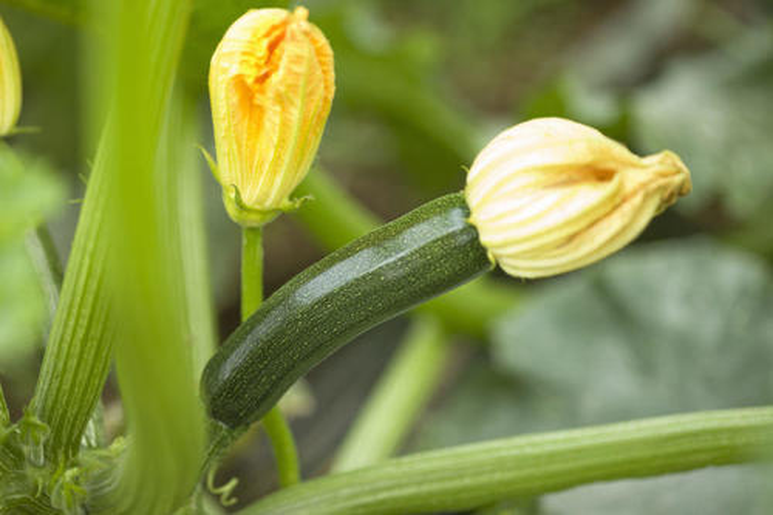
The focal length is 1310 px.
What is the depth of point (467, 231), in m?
0.57
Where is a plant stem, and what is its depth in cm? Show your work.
Location: (79, 328)
Edges: (61, 458), (101, 155)
Size in the image = sqrt((101 - 61)^2 + (458 - 155)^2) = 306 px
Physical size ≈ 12.8 cm
Distance = focal length * physical size / size in the image = 1310 * 12.8 / 306 = 54.8 cm
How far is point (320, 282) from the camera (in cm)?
57.0
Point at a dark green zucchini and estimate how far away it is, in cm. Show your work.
Location: (342, 305)
Edges: (206, 398), (469, 212)
Size in the image = sqrt((469 - 206)^2 + (398 - 212)^2) = 322 px
Physical size ≈ 14.0 cm
Distance = focal length * physical size / size in the image = 1310 * 14.0 / 322 = 57.0 cm
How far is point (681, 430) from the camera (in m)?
0.60
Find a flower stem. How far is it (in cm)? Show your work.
Location: (248, 308)
Edges: (245, 228), (288, 484)
Size in the image = sqrt((288 - 245)^2 + (484 - 228)^2) = 260 px
Physical size ≈ 12.3 cm
Distance = focal length * physical size / size in the image = 1310 * 12.3 / 260 = 62.0 cm
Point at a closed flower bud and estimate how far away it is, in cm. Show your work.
Location: (565, 195)
Edges: (470, 208), (690, 181)
Size in the image = sqrt((690 - 470)^2 + (208 - 181)^2) = 222 px
Physical size ≈ 9.1 cm
Distance = focal length * physical size / size in the image = 1310 * 9.1 / 222 = 53.7 cm
